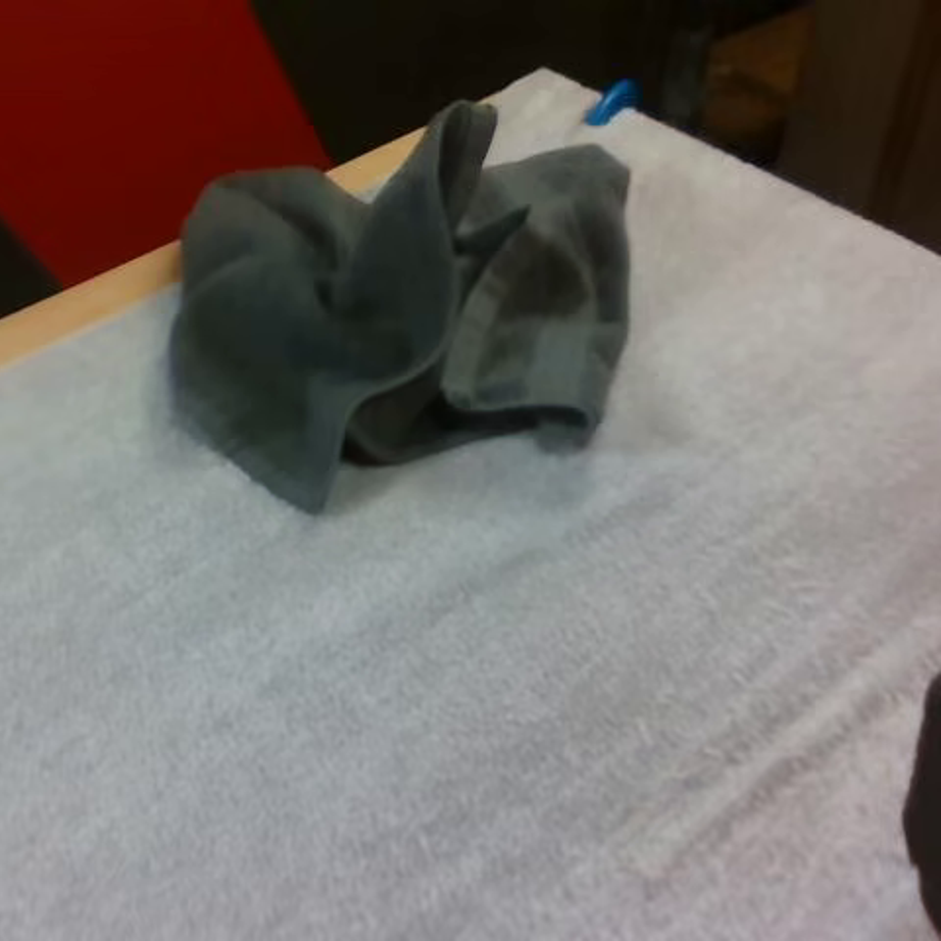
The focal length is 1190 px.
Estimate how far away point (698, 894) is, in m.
0.443
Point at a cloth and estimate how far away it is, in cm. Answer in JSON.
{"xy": [442, 314], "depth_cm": 60.6}
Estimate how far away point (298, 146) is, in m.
1.242
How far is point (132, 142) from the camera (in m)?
1.110
